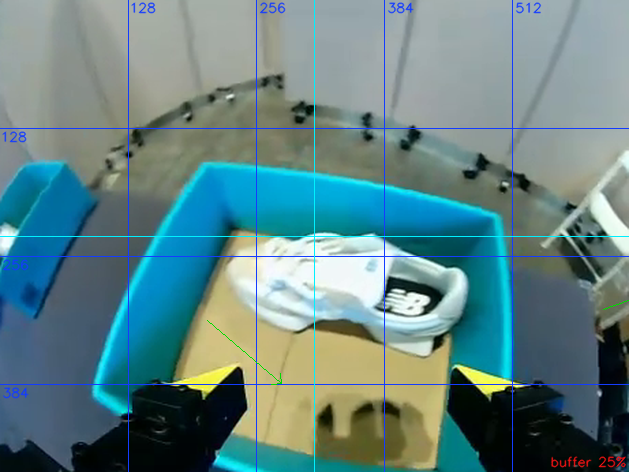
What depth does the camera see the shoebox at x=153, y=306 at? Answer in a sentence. The shoebox at x=153, y=306 lies at roughly 0.28 m from the camera.
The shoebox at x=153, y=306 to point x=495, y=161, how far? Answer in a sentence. The vector from the shoebox at x=153, y=306 to point x=495, y=161 has a length of 2.01 m.
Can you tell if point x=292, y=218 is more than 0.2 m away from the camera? yes
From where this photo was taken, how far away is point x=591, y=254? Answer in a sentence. Point x=591, y=254 appears at a camera distance of 1.27 m.
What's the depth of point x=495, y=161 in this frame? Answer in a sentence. The z-distance from the camera to point x=495, y=161 is 1.61 m.
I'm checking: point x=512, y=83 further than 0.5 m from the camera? yes
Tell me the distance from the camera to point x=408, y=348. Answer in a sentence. The distance between the camera and point x=408, y=348 comes out to 0.32 m.
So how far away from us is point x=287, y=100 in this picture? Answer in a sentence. The camera is separated from point x=287, y=100 by 2.28 m.
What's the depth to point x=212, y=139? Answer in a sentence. The range from the camera to point x=212, y=139 is 1.99 m.
